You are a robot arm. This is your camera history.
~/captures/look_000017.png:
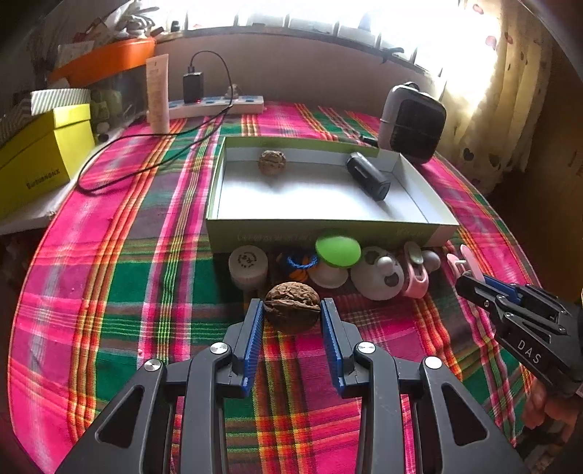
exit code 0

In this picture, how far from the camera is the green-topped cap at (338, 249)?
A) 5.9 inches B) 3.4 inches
A) 5.9 inches
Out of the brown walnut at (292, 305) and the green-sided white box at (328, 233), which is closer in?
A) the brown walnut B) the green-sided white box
A) the brown walnut
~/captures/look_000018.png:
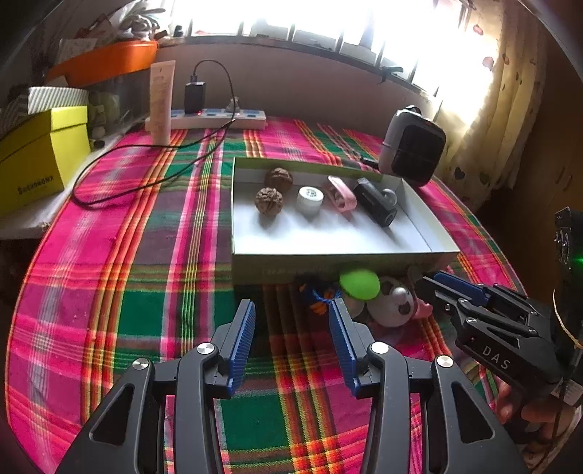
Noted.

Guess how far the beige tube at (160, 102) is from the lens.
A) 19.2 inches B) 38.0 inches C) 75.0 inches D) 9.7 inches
D) 9.7 inches
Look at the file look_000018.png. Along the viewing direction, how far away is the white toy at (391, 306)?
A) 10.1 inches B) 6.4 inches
B) 6.4 inches
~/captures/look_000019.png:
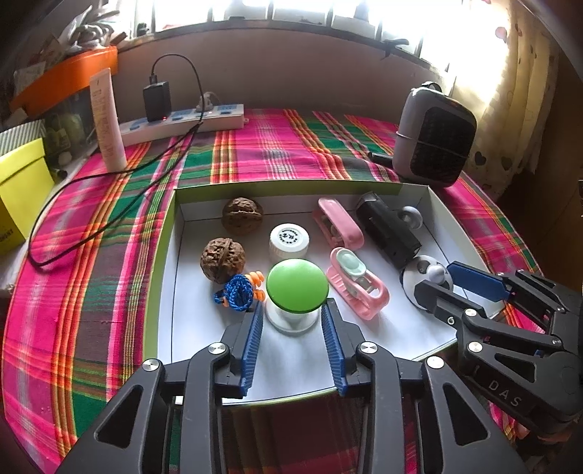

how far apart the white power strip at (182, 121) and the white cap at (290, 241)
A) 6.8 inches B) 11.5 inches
B) 11.5 inches
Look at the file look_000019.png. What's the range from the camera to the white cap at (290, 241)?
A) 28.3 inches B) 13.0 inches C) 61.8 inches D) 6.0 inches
D) 6.0 inches
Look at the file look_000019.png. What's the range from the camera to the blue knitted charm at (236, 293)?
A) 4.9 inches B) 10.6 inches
A) 4.9 inches
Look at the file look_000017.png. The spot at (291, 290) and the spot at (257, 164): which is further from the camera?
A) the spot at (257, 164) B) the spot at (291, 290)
A) the spot at (257, 164)
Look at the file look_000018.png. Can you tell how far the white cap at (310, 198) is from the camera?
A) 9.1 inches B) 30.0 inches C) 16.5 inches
A) 9.1 inches
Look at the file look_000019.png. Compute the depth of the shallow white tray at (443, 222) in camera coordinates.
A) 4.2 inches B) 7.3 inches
B) 7.3 inches
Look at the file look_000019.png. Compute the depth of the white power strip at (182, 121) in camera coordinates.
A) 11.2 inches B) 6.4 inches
A) 11.2 inches
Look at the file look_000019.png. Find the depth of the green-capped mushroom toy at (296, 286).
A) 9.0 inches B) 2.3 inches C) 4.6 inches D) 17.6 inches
C) 4.6 inches
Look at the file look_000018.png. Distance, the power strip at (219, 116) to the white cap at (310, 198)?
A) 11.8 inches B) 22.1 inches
A) 11.8 inches
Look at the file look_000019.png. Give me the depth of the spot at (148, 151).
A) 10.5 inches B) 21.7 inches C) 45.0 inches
A) 10.5 inches
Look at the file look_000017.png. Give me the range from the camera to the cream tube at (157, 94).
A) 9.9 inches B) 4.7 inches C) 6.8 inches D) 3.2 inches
A) 9.9 inches
